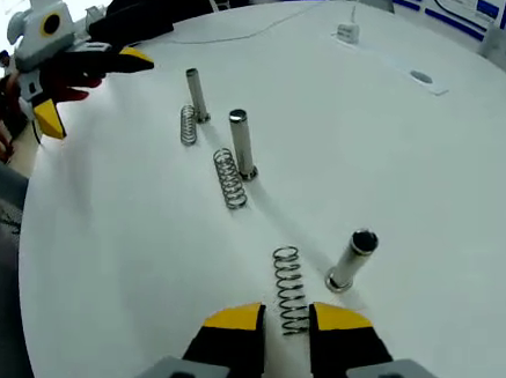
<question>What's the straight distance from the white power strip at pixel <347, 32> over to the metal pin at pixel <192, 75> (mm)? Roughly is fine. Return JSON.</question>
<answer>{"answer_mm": 330}</answer>
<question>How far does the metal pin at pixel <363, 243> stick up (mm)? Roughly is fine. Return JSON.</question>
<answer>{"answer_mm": 57}</answer>
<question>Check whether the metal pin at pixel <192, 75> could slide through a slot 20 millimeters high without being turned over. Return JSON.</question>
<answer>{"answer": false}</answer>
